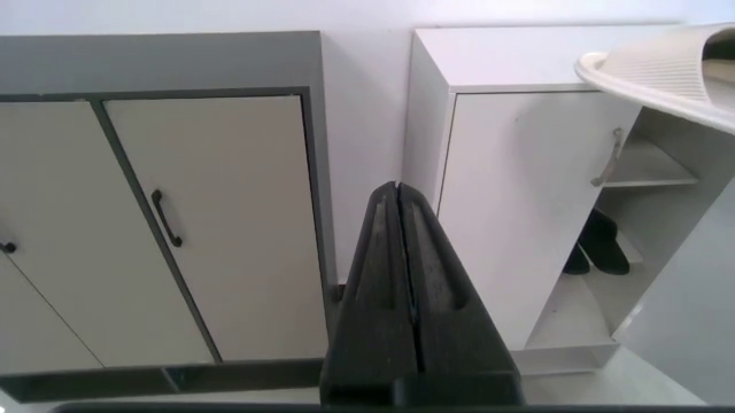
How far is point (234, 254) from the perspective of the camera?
0.579 m

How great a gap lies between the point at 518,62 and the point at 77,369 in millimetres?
977

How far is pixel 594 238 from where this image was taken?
761 mm

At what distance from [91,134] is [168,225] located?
0.149m

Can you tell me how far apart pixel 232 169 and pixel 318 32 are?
292 mm

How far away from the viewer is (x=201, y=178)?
49.1 cm

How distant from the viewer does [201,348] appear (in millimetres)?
732

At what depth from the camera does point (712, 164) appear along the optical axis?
23.11 inches

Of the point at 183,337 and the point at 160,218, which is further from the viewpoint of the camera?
the point at 183,337

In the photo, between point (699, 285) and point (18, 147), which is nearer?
point (18, 147)

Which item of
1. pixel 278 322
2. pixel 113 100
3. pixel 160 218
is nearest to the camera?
pixel 113 100

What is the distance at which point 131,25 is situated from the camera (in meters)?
0.612

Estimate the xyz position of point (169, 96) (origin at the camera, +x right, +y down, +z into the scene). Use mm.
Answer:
(-224, -130, 423)

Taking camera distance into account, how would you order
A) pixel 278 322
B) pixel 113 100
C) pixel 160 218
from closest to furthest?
1. pixel 113 100
2. pixel 160 218
3. pixel 278 322

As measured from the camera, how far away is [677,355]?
71.6cm

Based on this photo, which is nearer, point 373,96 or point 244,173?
point 244,173

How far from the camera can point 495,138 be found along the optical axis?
473 mm

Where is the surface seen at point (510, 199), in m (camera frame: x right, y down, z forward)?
(0.204, -0.018, 0.536)

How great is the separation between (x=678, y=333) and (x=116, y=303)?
39.83 inches

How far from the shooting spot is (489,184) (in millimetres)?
519

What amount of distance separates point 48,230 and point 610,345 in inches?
42.37

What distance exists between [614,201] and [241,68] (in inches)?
31.40

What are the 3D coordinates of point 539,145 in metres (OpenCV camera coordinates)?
(0.220, -0.086, 0.482)
